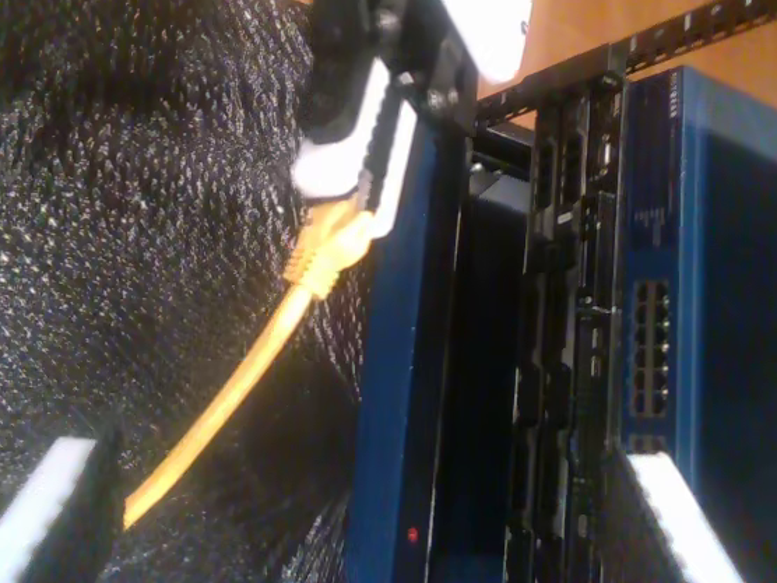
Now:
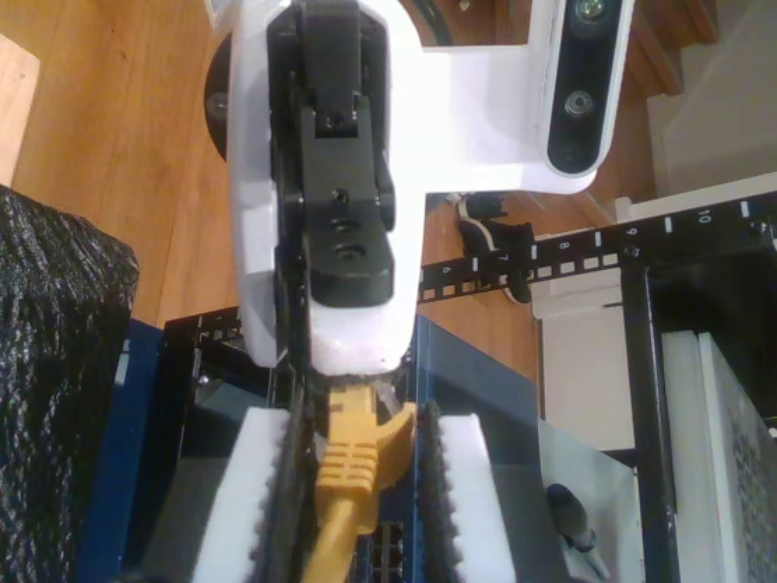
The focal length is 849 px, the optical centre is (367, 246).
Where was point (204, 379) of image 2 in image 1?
[476, 167]
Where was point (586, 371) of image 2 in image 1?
out of view
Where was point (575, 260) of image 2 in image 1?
out of view
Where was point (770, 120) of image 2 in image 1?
out of view
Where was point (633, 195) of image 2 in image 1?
out of view
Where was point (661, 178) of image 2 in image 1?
out of view
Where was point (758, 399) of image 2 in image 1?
out of view
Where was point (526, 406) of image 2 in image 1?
out of view
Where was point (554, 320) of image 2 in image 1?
out of view
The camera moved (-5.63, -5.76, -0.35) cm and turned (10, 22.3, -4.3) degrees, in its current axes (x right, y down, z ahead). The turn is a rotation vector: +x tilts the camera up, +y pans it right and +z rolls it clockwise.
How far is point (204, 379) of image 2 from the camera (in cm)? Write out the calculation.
Match in image 1: (476, 167)
Lens distortion: small
Without the rotation = (476, 167) rotated by (-10, -22.3, 4.3) degrees = (139, 313)
Shift in y = 313 − 379 = -66 px
Pixels from centre = 313 − 246 = 67 px
Depth = (focal length × move down − pixels from centre × move ahead) / shift = (849 × (-5.76) − 67 × (-0.35)) / (-66) = (-4890.24 − (-23.45)) / (-66) = -4866.79 / (-66) = 73.7 cm
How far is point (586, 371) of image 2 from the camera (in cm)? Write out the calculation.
Match in image 1: out of view, so can't triangulate
Estimated depth ≈ 332.4 cm
